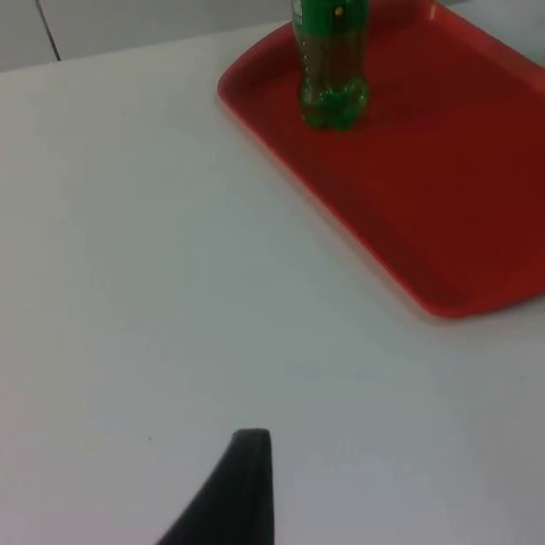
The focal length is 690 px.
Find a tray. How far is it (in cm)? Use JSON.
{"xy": [488, 193], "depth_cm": 55.5}
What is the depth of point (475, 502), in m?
0.402
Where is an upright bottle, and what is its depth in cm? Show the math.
Location: (330, 68)
Edge pixels: (301, 65), (363, 65)
Size in the image = 363 - 301 = 62 px
Real size ~ 5.2 cm
Depth = focal length * real size / size in the image = 690 * 5.2 / 62 = 57.9 cm
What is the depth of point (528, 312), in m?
0.483
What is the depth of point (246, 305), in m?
0.500
